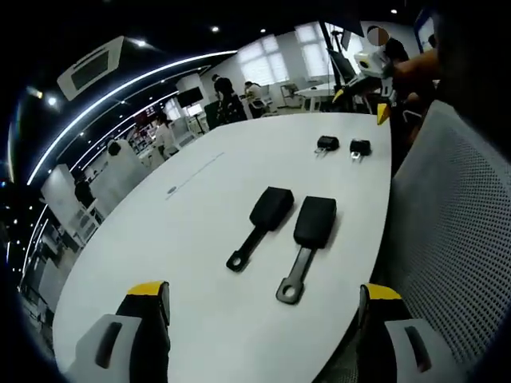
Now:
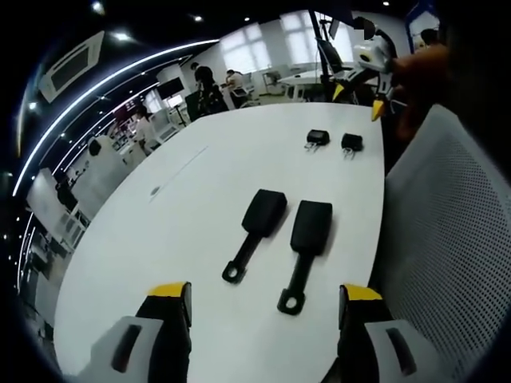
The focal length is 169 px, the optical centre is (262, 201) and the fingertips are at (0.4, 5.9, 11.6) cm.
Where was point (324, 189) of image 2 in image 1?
[331, 189]
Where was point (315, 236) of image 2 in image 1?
[318, 229]
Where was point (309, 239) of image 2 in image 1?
[312, 232]
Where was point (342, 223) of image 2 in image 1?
[347, 218]
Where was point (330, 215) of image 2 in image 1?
[334, 210]
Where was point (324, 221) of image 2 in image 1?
[328, 215]
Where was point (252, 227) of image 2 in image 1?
[259, 221]
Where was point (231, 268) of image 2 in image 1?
[236, 257]
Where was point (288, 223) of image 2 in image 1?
[293, 217]
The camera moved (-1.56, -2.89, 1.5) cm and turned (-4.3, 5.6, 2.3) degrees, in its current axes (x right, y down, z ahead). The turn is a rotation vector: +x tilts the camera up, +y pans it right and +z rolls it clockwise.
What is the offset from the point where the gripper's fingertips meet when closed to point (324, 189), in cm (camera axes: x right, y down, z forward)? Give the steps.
In image 1: (331, 189)
Lens distortion: small
Without the rotation = (331, 189) rotated by (4.3, -5.6, -2.3) degrees = (312, 174)
Shift in y = 174 - 189 = -15 px
Pixels from centre = 174 - 201 = -27 px
Depth = (focal length * move down - pixels from centre * move ahead) / shift = (169 * (-2.89) - (-27) * 1.5) / (-15) = (-488.41 - (-40.5)) / (-15) = -447.91 / (-15) = 29.9 cm
Right of the camera ≈ 11.5 cm
Down from the camera ≈ -2.2 cm
Offset = (right, down, depth) - fingertips = (11.5, -2.2, 29.9) - (0.4, 5.9, 11.6) = (11.1, -8.1, 18.3) cm
Is that point where the fingertips would close? no
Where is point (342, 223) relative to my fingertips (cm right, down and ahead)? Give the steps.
In image 1: (347, 218)
Lens distortion: small
Without the rotation = (347, 218) rotated by (4.3, -5.6, -2.3) degrees = (327, 202)
Shift in y = 202 - 223 = -21 px
Pixels from centre = 202 - 201 = 1 px
Depth = (focal length * move down - pixels from centre * move ahead) / shift = (169 * (-2.89) - 1 * 1.5) / (-21) = (-488.41 - 1.5) / (-21) = -489.91 / (-21) = 23.3 cm
Right of the camera ≈ 12.1 cm
Down from the camera ≈ 3.2 cm
Offset = (right, down, depth) - fingertips = (12.1, 3.2, 23.3) - (0.4, 5.9, 11.6) = (11.7, -2.7, 11.7) cm
Is that point where the fingertips would close? no
